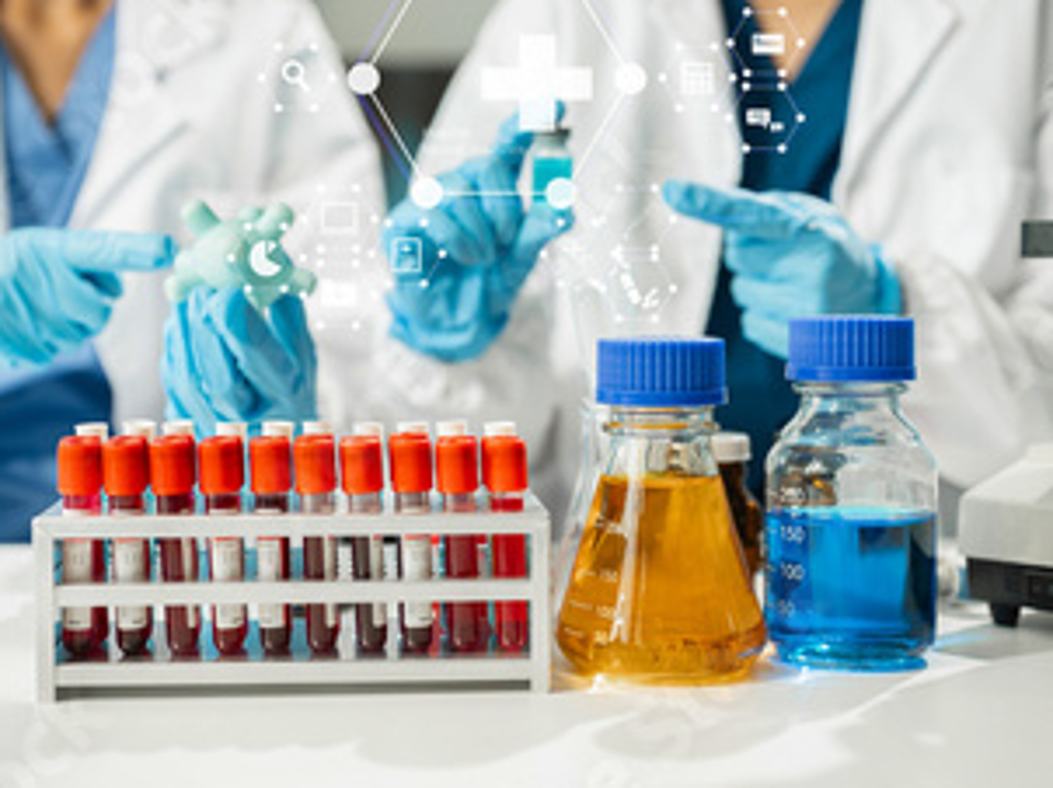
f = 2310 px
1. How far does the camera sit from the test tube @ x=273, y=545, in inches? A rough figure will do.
roughly 38 in
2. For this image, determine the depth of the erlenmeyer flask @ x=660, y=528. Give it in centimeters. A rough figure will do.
roughly 97 cm
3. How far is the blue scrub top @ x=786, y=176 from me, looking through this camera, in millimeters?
roughly 1444 mm
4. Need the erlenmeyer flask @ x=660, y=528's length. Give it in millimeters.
roughly 145 mm
